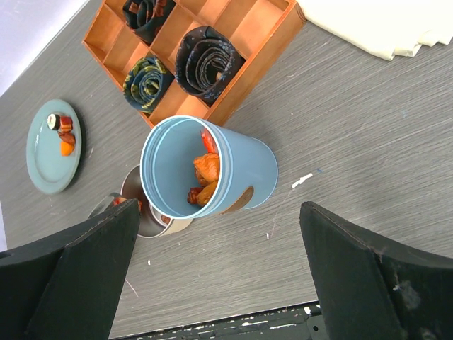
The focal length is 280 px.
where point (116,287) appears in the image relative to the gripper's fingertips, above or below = below
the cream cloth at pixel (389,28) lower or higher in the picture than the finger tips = higher
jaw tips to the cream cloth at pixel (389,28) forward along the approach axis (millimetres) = 240
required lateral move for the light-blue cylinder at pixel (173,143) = left
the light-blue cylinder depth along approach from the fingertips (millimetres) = 153
